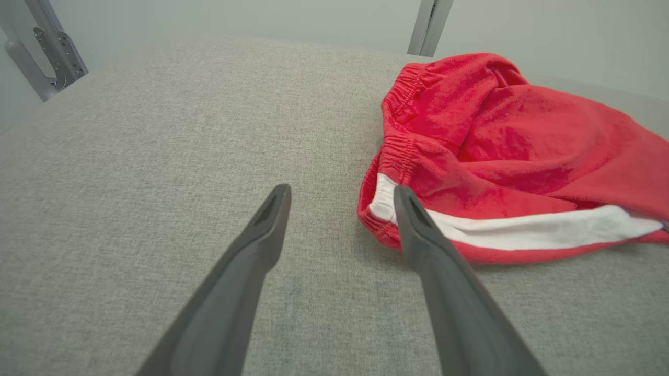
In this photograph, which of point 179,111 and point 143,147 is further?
point 179,111

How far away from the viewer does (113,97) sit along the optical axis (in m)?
0.248

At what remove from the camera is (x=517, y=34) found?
2.141 feet

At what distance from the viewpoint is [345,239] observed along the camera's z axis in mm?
163

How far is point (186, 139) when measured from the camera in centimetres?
20.8

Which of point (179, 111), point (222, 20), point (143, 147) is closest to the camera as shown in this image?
point (143, 147)

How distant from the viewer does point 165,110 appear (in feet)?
0.763

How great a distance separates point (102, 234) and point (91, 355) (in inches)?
2.63

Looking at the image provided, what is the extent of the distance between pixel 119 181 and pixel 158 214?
0.045m

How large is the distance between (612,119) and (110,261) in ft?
1.223

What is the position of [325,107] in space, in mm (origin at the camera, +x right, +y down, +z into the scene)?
(-8, -70, 253)

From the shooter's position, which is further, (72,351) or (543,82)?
(543,82)

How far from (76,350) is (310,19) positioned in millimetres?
732

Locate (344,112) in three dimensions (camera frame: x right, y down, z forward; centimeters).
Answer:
(1.1, -6.6, 25.1)

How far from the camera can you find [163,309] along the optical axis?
0.432 feet

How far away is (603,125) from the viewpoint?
191mm

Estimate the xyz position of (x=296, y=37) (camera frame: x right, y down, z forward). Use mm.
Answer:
(-99, -379, 679)

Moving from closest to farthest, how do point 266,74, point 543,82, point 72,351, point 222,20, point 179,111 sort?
1. point 72,351
2. point 179,111
3. point 266,74
4. point 543,82
5. point 222,20

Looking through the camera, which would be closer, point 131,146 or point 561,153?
point 561,153

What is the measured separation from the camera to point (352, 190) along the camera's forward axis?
187 millimetres

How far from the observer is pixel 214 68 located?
0.297m

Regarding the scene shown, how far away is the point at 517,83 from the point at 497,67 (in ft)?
0.076

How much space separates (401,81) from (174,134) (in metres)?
0.192
